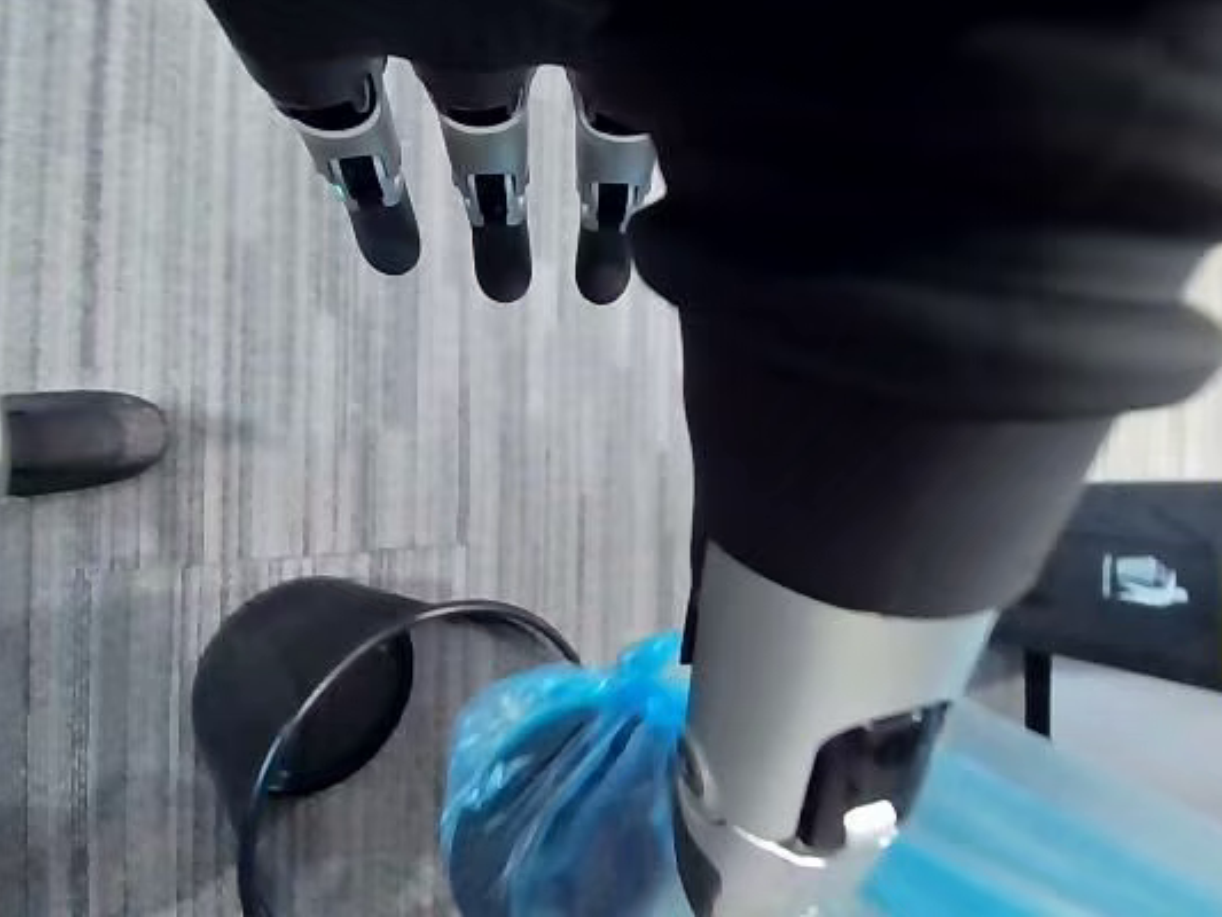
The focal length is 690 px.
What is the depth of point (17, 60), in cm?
47.7
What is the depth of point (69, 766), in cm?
48.7
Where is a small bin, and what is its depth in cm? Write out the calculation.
Location: (1175, 578)
Edge pixels: (1144, 672), (1192, 481)
Apparent span = sqrt((1192 - 1144)**2 + (672 - 481)**2) = 197 px
Real span ~ 32.7 cm
Depth = focal length * real span / apparent span = 690 * 32.7 / 197 = 114.5 cm
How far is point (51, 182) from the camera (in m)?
0.486
